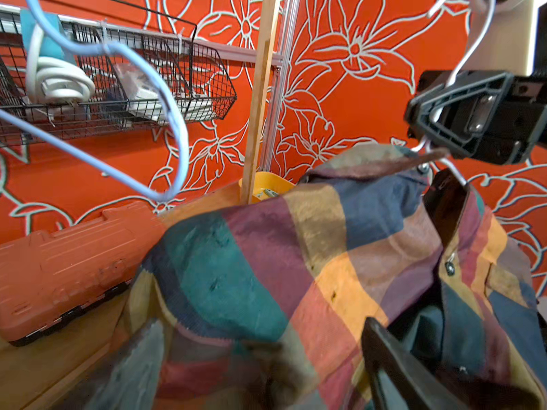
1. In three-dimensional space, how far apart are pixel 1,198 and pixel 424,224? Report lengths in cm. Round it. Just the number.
62
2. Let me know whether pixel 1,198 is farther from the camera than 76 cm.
No.
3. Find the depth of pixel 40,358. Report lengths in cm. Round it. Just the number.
32
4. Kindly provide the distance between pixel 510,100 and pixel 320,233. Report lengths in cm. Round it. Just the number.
21
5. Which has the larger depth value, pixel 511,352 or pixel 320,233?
pixel 511,352
